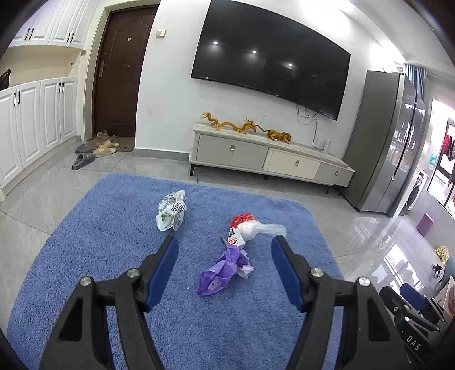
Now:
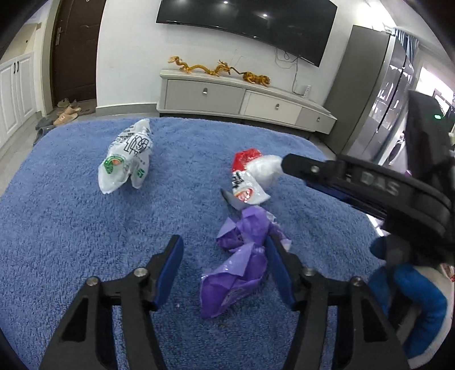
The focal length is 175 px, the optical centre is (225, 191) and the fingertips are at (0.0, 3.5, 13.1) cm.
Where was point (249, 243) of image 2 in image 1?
[225, 261]
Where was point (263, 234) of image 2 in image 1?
[236, 257]
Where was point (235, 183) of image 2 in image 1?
[230, 234]
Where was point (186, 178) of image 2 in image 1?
[204, 228]
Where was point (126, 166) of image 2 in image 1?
[171, 218]
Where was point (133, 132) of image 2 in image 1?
[175, 197]
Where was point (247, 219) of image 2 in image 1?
[228, 251]
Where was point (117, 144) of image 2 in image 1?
[165, 203]
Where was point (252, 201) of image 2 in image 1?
[236, 244]
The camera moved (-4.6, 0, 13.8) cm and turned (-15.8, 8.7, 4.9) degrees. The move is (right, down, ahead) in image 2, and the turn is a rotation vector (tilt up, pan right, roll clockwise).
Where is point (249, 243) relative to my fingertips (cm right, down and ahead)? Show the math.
Same point in image 1: (225, 261)
Lens distortion: small
Without the rotation = (225, 261) rotated by (15.8, -8.7, -4.9) degrees = (203, 211)
Parallax in x = 203 - 249 = -46 px
Pixels from centre = 203 - 225 = -22 px
Depth = (focal length * move right - pixels from centre * move ahead) / parallax = (175 * (-4.6) - (-22) * 13.8) / (-46) = (-805 - (-303.6)) / (-46) = -501.4 / (-46) = 10.9 cm
Right of the camera = (x - centre x) * depth / focal length = (249 - 225) * 10.9 / 175 = 1.5 cm
Down from the camera = (y - centre y) * depth / focal length = (243 - 191) * 10.9 / 175 = 3.2 cm
Offset = (right, down, depth) - fingertips = (1.5, 3.2, 10.9) - (0.0, 3.5, 13.1) = (1.5, -0.3, -2.2) cm
Is that point where the fingertips would close? yes
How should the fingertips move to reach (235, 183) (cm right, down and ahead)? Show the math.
Same point in image 1: (230, 234)
Lens distortion: small
Without the rotation = (230, 234) rotated by (15.8, -8.7, -4.9) degrees = (205, 186)
Parallax in x = 205 - 235 = -30 px
Pixels from centre = 205 - 225 = -20 px
Depth = (focal length * move right - pixels from centre * move ahead) / parallax = (175 * (-4.6) - (-20) * 13.8) / (-30) = (-805 - (-276)) / (-30) = -529 / (-30) = 17.6 cm
Right of the camera = (x - centre x) * depth / focal length = (235 - 225) * 17.6 / 175 = 1.0 cm
Down from the camera = (y - centre y) * depth / focal length = (183 - 191) * 17.6 / 175 = -0.8 cm
Offset = (right, down, depth) - fingertips = (1.0, -0.8, 17.6) - (0.0, 3.5, 13.1) = (1.0, -4.3, 4.5) cm
Is that point where the fingertips would close? no
